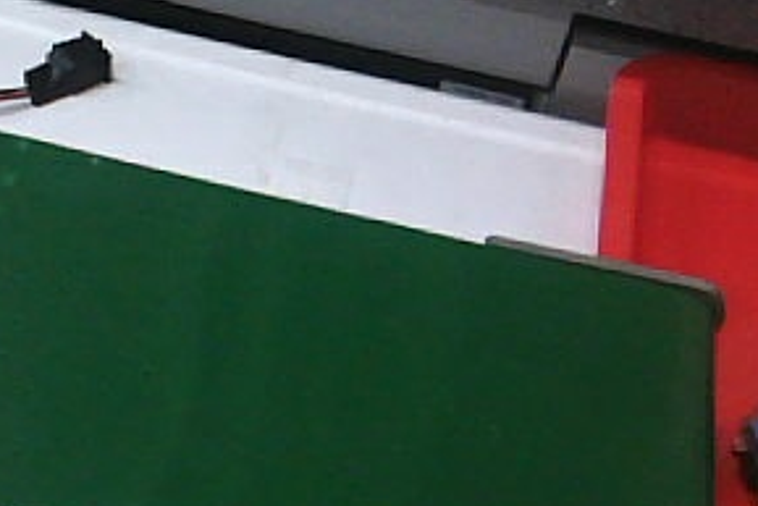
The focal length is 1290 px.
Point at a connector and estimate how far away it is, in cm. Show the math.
Pixel: (79, 64)
Edges: (27, 86), (106, 51)
Size in pixels = sqrt((106 - 27)^2 + (86 - 51)^2) = 86 px
True size ≈ 3.9 cm
Depth = focal length * true size / size in pixels = 1290 * 3.9 / 86 = 58.5 cm
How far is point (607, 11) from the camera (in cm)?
52.9
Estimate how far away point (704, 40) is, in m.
0.542
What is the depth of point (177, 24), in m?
0.608
